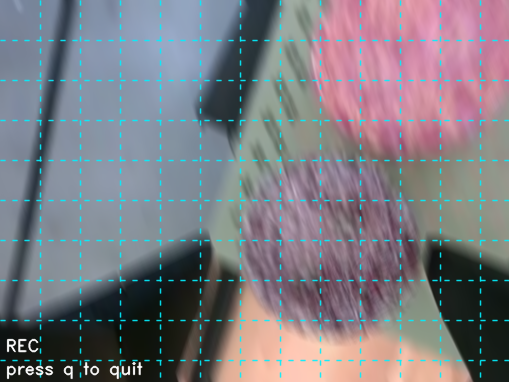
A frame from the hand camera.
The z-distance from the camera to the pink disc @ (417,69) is 9.6 centimetres.
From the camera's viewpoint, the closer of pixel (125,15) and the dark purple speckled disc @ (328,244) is the dark purple speckled disc @ (328,244).
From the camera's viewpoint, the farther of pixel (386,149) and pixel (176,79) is pixel (176,79).
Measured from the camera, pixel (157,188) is 130.6 centimetres away.
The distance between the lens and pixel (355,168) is 10.4 centimetres.
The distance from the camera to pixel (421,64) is 9.5 centimetres.
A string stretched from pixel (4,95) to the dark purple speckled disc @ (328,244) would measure 187.0 centimetres.
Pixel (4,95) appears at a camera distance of 156.4 centimetres.
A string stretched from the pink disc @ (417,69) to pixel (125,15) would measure 148.8 centimetres.
